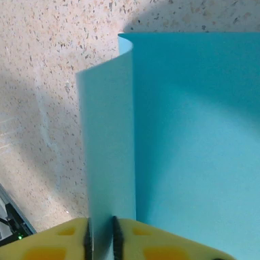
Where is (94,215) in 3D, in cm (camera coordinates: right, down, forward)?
(-1.1, 2.7, 8.3)

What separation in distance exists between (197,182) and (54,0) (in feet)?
0.50

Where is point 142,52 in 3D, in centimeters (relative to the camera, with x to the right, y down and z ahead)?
(0.6, -3.8, 13.3)

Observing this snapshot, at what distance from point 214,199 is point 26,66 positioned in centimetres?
21.0

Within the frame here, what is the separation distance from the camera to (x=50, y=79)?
0.735 ft

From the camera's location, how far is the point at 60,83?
21.5cm

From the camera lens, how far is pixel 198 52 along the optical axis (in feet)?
0.37

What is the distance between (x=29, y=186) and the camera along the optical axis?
1.247 feet

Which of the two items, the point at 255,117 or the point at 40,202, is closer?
the point at 255,117

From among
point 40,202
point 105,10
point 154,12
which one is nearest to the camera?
point 154,12

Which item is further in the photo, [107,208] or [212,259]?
[107,208]

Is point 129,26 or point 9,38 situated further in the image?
point 9,38

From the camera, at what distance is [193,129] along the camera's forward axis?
0.12m

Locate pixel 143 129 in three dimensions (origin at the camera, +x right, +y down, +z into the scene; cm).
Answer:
(0.7, 0.0, 14.6)

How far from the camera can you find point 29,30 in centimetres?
22.7

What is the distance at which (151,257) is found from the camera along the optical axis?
0.07 metres

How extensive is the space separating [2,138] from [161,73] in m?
0.36

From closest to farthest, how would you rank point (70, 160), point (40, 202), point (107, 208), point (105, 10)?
point (107, 208), point (105, 10), point (70, 160), point (40, 202)

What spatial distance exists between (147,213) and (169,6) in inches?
4.62

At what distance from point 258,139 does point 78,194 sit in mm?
186

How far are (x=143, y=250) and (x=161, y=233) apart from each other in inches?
0.43

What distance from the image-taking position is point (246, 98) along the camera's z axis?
0.10m

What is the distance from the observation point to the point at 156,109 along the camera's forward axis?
0.446ft
